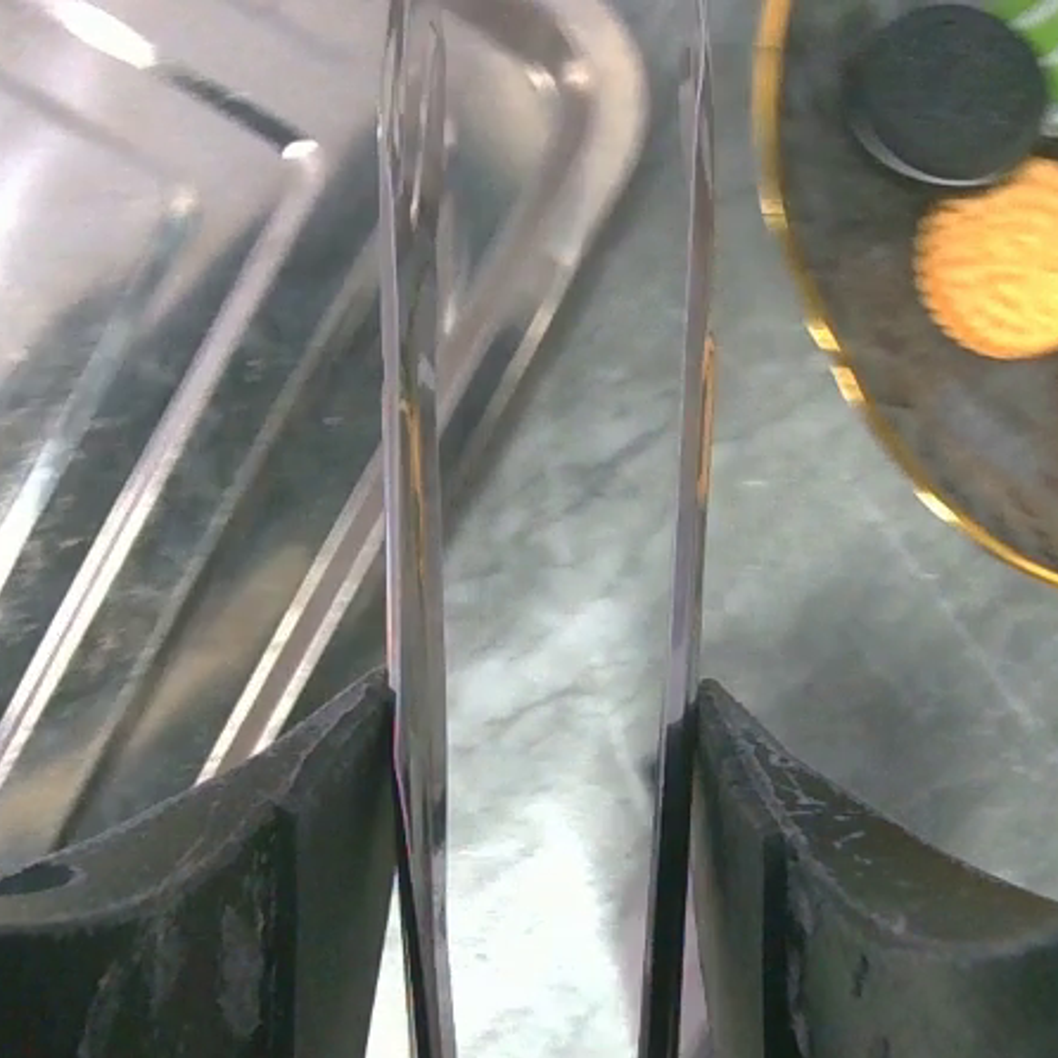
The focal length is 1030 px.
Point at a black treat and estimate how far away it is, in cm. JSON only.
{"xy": [942, 84], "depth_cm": 23.9}
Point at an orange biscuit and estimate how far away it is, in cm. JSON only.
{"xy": [1014, 255], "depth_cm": 24.8}
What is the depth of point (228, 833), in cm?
8.7
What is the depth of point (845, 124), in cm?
25.5
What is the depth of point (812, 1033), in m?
0.07
